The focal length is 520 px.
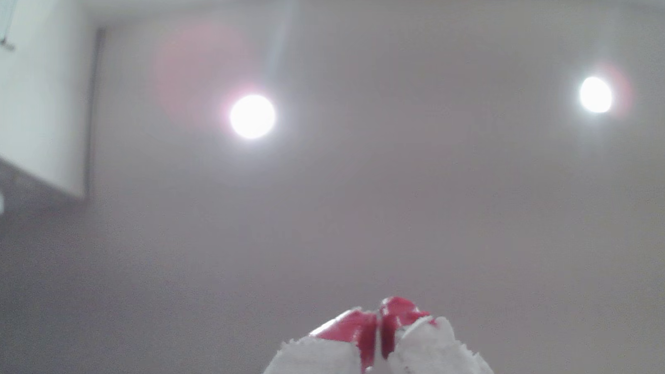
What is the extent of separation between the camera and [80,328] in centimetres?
63.2

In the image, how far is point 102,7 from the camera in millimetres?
640

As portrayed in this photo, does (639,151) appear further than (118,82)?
No

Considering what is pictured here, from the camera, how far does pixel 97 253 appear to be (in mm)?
644

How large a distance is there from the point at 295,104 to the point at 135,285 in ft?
1.048

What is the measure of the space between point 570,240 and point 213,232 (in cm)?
44.8

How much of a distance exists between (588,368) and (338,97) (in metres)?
0.478

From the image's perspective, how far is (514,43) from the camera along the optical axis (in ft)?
2.027

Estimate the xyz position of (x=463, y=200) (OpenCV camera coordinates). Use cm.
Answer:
(15.6, 1.6, 59.9)

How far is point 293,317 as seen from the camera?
23.77 inches

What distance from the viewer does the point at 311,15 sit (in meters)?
0.652

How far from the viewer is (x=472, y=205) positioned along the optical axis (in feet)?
1.961

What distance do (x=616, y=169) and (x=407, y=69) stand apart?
30.7 cm

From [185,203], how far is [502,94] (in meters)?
0.427

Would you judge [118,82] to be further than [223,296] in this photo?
Yes

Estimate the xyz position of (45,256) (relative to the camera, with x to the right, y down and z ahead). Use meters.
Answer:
(-0.433, 0.100, 0.654)

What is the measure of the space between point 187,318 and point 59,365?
0.251m

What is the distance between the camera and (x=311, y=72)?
0.642m

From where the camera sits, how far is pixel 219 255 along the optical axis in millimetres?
624

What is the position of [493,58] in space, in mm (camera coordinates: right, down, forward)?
(207, -168, 619)
